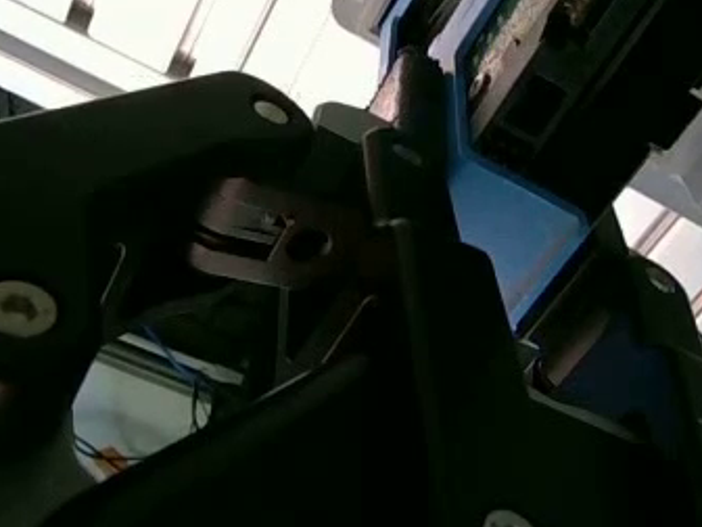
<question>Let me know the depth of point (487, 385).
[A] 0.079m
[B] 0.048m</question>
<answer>[A]</answer>
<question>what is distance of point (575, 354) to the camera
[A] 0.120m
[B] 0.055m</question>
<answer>[A]</answer>
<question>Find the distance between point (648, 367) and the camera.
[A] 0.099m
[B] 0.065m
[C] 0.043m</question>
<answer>[A]</answer>
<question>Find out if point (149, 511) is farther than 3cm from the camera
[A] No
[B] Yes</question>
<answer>[B]</answer>
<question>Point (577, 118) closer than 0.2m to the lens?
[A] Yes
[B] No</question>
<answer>[A]</answer>
